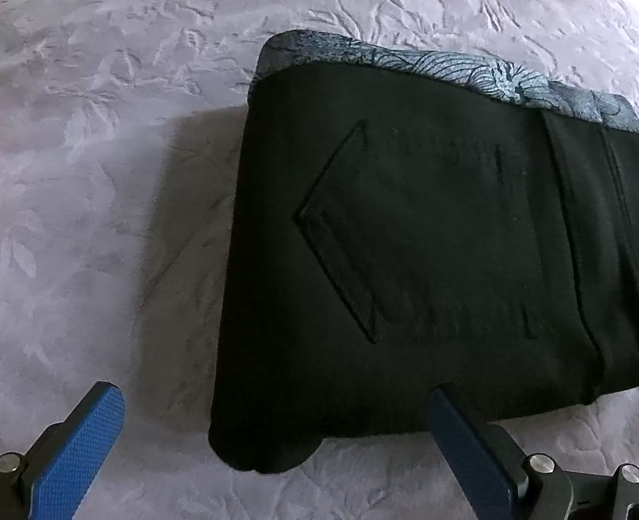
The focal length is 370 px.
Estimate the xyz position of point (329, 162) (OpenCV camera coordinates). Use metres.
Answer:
(0.005, -0.042, 0.154)

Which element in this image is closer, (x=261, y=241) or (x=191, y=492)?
(x=261, y=241)

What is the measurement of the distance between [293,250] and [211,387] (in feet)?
0.311

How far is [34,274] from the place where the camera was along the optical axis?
0.614 feet

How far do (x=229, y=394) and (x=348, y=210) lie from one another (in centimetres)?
9.0

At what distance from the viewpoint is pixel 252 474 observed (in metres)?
0.174

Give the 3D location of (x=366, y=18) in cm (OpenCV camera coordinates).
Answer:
(4.1, -18.1, 23.1)

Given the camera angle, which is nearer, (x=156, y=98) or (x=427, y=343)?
(x=427, y=343)

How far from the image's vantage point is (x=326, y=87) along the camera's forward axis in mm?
160

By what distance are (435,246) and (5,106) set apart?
1.145ft

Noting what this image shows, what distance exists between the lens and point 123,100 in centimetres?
21.5

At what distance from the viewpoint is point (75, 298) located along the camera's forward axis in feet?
0.613

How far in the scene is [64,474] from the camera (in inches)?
2.35

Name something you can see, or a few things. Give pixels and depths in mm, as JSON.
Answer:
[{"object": "blanket", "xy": [93, 110], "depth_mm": 213}, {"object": "pants", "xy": [443, 253], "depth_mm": 154}]

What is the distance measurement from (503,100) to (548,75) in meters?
0.097

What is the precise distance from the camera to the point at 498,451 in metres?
0.071

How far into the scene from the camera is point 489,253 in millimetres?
159

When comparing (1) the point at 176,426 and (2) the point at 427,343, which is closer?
(2) the point at 427,343
